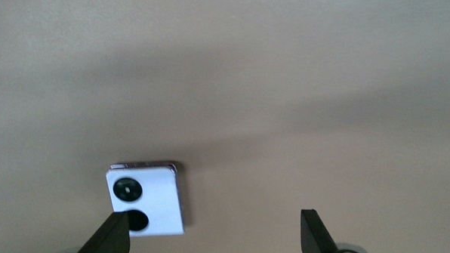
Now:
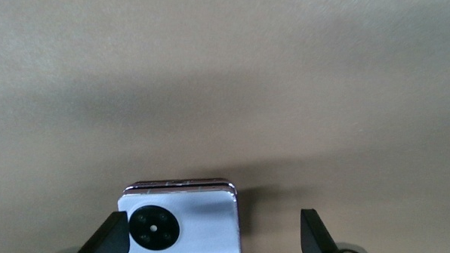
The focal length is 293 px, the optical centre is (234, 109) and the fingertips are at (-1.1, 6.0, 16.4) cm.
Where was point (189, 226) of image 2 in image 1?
[148, 189]
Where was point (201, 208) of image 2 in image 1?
[155, 179]
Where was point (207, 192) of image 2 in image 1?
[158, 170]
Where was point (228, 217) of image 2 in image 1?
[171, 184]
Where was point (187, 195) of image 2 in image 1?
[147, 172]
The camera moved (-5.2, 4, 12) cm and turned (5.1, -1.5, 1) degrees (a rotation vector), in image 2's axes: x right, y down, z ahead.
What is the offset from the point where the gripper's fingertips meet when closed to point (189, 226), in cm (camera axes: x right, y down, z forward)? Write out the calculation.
Same point in image 1: (148, 189)
Lens distortion: small
With the camera's turn undone = (148, 189) rotated by (-5.1, 1.5, -1) degrees = (156, 219)
Parallax in x = 156 - 189 = -33 px
Pixels from centre = 156 - 234 = -78 px
Depth = (focal length * move right - pixels from centre * move ahead) / parallax = (293 * (-5.2) - (-78) * 12) / (-33) = (-1523.6 - (-936)) / (-33) = -587.6 / (-33) = 17.8 cm
Right of the camera = (x - centre x) * depth / focal length = (189 - 234) * 17.8 / 293 = -2.7 cm
Down from the camera = (y - centre y) * depth / focal length = (226 - 109) * 17.8 / 293 = 7.1 cm
Offset = (right, down, depth) - fingertips = (-2.7, 7.1, 17.8) - (-1.1, 6.0, 16.4) = (-1.6, 1.1, 1.4) cm
Would closing now pinch that exact spot? maybe
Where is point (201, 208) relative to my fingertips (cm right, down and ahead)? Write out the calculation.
Same point in image 1: (155, 179)
Lens distortion: small
With the camera's turn undone = (155, 179) rotated by (-5.1, 1.5, -1) degrees = (163, 208)
Parallax in x = 163 - 201 = -38 px
Pixels from centre = 163 - 234 = -71 px
Depth = (focal length * move right - pixels from centre * move ahead) / parallax = (293 * (-5.2) - (-71) * 12) / (-38) = (-1523.6 - (-852)) / (-38) = -671.6 / (-38) = 17.7 cm
Right of the camera = (x - centre x) * depth / focal length = (201 - 234) * 17.7 / 293 = -2.0 cm
Down from the camera = (y - centre y) * depth / focal length = (208 - 109) * 17.7 / 293 = 6.0 cm
Offset = (right, down, depth) - fingertips = (-2.0, 6.0, 17.7) - (-1.1, 6.0, 16.4) = (-0.9, 0.0, 1.3) cm
Would closing now pinch that exact spot? maybe
